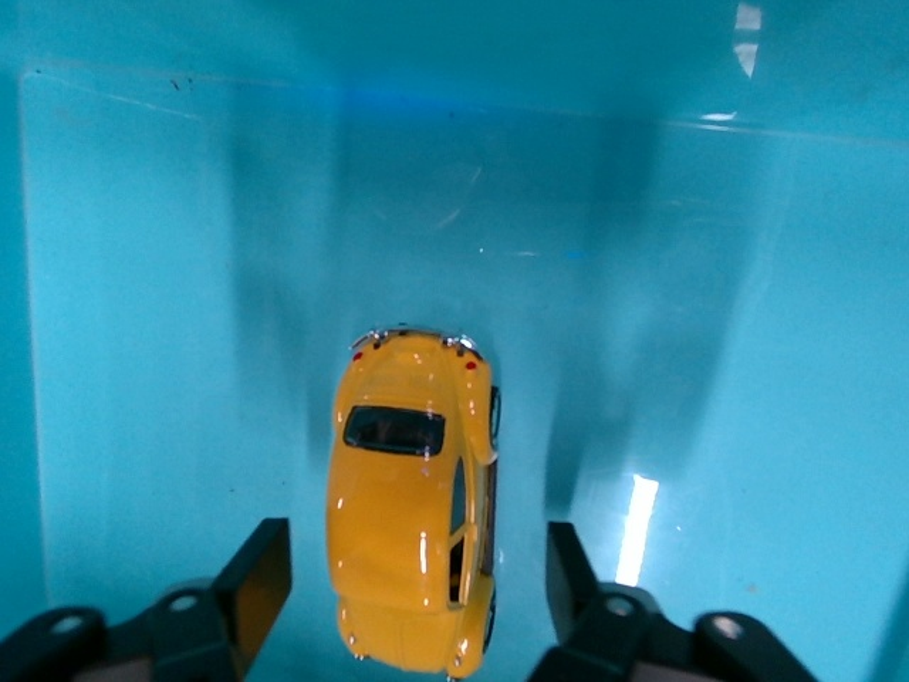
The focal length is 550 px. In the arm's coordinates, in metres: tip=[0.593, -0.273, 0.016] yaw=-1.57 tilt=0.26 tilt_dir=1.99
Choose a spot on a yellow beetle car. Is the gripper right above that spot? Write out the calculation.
Yellow beetle car: at (412, 498)
Spot straight below the gripper: (421, 543)
Offset right in the image ≈ 0.005 m
Offset up in the image ≈ 0.026 m
Image right, in the arm's axes = (cos(yaw), sin(yaw)) = (cos(-1.57), sin(-1.57)) = (0.001, -1.000)
Image up, in the arm's axes = (-sin(yaw), cos(yaw)) = (1.000, 0.001)
Move = offset right × image right + offset up × image up = 0.005 × (0.001, -1.000) + 0.026 × (1.000, 0.001) = (0.026, -0.005) m
Goal = tip + move = (0.593, -0.273) + (0.026, -0.005) = (0.619, -0.278) m
Length of the move = √(0.026² + (-0.005)²) = 0.026 m
Lined up (within 0.02 m)? 0.026 ≥ 0.02, so no
